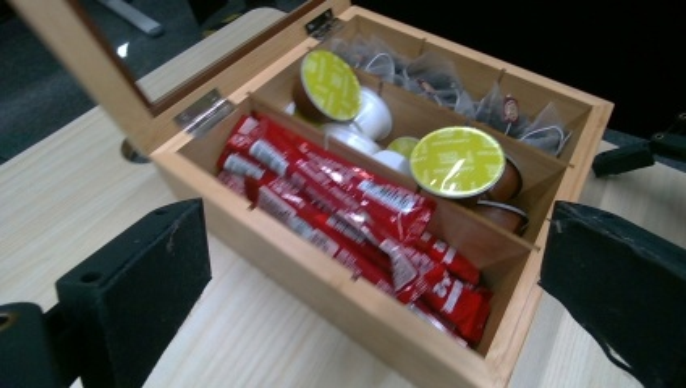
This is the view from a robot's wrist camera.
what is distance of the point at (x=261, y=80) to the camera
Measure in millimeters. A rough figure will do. 265 mm
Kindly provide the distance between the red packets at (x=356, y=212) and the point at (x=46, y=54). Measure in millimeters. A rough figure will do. 1995 mm
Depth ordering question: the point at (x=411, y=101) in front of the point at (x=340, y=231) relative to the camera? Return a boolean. false
